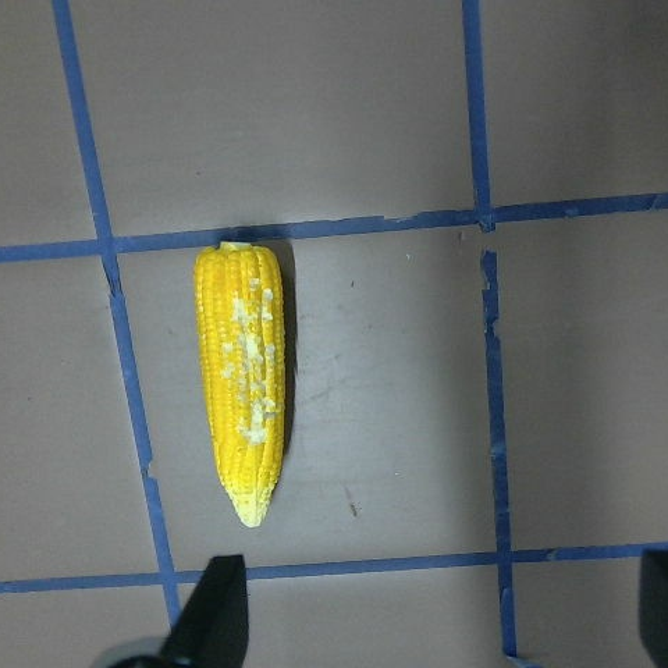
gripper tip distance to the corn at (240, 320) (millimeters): 244
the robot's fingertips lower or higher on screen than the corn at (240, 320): lower
